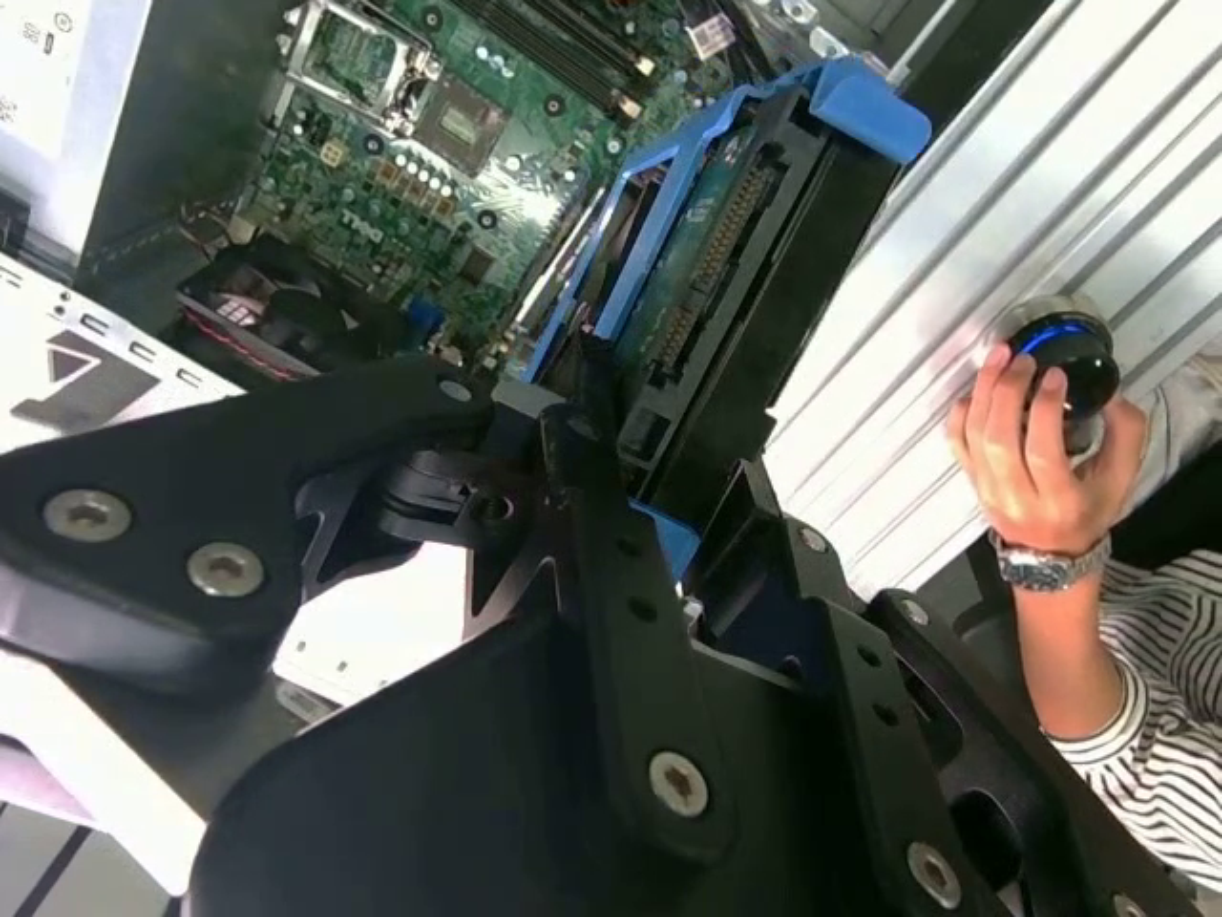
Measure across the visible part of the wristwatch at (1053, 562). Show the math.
Real size ≈ 7.0 cm
Endpoints: (1000, 560), (1104, 565)
Size in pixels = sqrt((1104 - 1000)^2 + (565 - 560)^2) = 104 px
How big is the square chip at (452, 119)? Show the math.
Real size ≈ 4.1 cm
Endpoints: (428, 104), (494, 146)
Size in pixels = sqrt((494 - 428)^2 + (146 - 104)^2) = 78 px
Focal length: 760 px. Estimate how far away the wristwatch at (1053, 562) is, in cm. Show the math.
Distance from the camera = focal length * real size / size in pixels = 760 * 7.0 / 104 = 51.2 cm
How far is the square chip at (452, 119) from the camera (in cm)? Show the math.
Distance from the camera = focal length * real size / size in pixels = 760 * 4.1 / 78 = 39.9 cm
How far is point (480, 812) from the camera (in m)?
0.06
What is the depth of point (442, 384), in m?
0.11
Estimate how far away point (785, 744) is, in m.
0.08
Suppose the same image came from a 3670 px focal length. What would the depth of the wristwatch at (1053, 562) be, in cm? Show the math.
Distance from the camera = focal length * real size / size in pixels = 3670 * 7.0 / 104 = 247.0 cm
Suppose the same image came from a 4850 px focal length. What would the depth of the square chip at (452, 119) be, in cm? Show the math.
Distance from the camera = focal length * real size / size in pixels = 4850 * 4.1 / 78 = 254.9 cm
